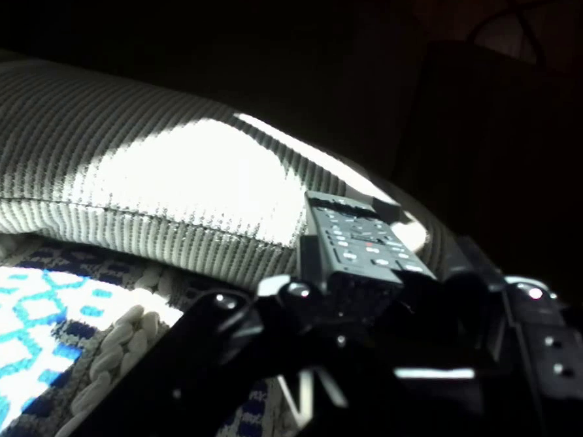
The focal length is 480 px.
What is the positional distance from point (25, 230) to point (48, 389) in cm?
13.7

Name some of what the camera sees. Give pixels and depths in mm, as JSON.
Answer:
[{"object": "remote", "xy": [369, 239], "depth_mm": 199}]

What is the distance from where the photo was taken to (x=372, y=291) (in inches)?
6.30

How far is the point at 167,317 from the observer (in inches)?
15.76

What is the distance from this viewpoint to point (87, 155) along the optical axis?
35.9 centimetres

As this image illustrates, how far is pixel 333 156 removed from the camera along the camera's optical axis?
443 millimetres

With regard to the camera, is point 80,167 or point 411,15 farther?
point 411,15

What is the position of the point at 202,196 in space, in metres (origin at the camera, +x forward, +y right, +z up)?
(0.368, -0.068, 0.017)

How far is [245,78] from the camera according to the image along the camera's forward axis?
2.147ft

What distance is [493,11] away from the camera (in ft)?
4.376

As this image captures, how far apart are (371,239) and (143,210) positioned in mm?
223

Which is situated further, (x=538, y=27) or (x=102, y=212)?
(x=538, y=27)

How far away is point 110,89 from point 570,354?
0.412 m

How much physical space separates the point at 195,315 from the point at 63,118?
0.317 m

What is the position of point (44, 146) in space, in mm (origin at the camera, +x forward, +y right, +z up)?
(357, -183, 53)

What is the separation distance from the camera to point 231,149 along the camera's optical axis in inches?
15.40

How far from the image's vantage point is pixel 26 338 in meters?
0.344
